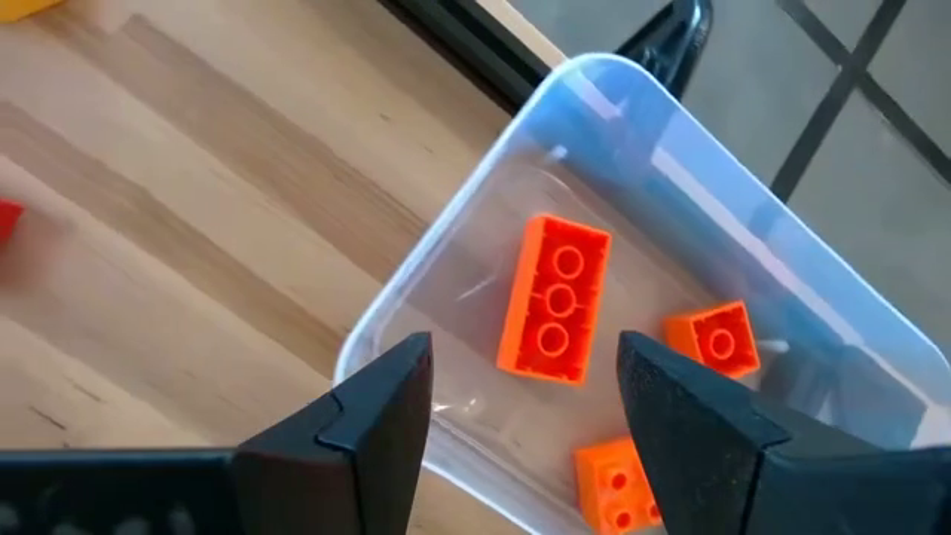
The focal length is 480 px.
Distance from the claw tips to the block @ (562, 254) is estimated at 10 centimeters.
